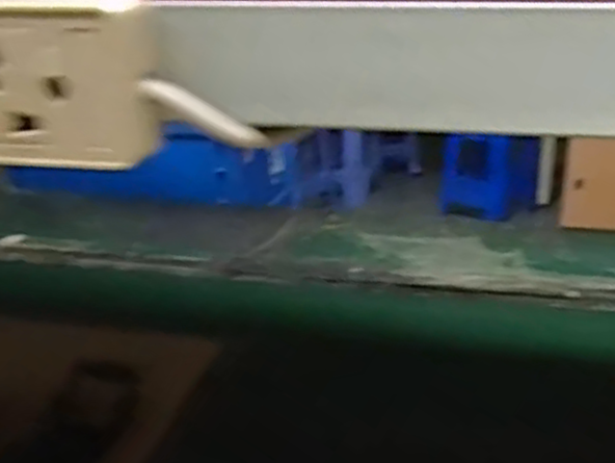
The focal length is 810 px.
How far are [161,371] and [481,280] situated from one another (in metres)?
0.53

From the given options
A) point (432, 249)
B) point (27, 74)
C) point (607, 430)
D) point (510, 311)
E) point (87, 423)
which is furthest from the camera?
point (432, 249)

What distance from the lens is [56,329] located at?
978 millimetres

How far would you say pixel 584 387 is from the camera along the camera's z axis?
979 mm

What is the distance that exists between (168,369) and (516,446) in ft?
1.41

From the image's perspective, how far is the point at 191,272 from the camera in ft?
4.35

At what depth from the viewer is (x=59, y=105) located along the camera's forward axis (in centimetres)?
27.1

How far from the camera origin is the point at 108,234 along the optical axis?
4.689ft

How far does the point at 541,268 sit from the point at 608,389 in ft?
1.08

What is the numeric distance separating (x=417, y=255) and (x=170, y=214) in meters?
0.45

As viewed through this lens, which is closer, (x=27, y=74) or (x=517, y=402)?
(x=27, y=74)

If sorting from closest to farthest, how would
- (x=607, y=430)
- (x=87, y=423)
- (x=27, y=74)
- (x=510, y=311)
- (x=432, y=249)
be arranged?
(x=27, y=74) → (x=87, y=423) → (x=607, y=430) → (x=510, y=311) → (x=432, y=249)

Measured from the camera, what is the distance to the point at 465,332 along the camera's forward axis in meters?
1.02

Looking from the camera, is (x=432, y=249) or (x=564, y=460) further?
(x=432, y=249)

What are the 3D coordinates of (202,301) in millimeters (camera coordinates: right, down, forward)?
(-171, 116, 1319)

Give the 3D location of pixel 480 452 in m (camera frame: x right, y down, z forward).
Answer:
(0.210, 0.268, 0.959)

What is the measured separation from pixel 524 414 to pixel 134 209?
0.79m

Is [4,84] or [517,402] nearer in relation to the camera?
[4,84]

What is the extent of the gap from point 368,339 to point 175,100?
71.4cm

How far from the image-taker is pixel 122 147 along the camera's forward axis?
0.905ft

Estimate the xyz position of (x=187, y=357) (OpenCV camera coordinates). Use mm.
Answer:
(-142, 151, 955)

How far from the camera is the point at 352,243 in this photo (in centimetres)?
137.3

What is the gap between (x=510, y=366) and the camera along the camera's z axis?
99.0 centimetres
